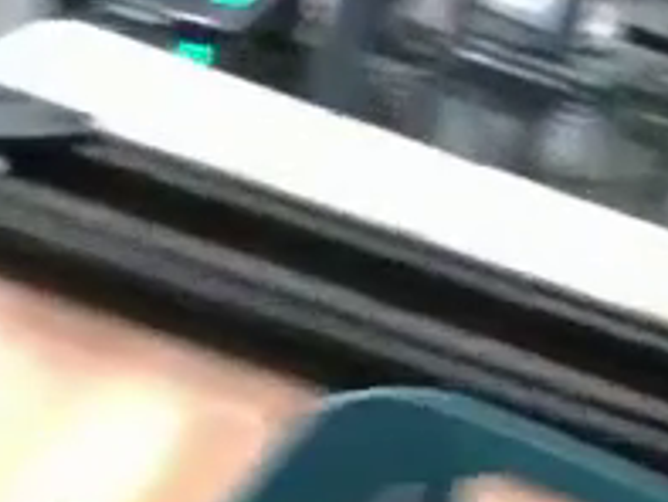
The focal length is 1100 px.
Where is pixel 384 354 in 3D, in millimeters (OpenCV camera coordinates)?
(16, 31, 325)

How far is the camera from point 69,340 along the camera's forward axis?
330 millimetres

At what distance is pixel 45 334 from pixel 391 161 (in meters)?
0.171

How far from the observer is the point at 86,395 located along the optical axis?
31.1 cm

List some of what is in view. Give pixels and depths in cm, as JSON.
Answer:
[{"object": "teal tray", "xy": [462, 496], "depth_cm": 23.7}]

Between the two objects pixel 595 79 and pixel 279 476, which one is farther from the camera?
pixel 595 79

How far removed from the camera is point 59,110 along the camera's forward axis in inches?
16.25

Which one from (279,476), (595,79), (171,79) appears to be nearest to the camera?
(279,476)

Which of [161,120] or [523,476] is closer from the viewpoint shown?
[523,476]

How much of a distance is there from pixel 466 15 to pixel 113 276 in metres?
2.520

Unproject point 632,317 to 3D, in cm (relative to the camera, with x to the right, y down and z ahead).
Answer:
(10.2, 2.2, 36.6)

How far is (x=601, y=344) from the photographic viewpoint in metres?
0.354

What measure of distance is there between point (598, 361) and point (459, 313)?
0.157 ft

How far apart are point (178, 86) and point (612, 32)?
2.687 metres

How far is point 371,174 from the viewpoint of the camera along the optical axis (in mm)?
433

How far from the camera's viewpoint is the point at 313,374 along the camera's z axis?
1.087 ft

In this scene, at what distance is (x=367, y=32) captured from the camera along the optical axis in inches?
60.60

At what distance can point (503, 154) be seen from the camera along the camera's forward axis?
7.728 ft
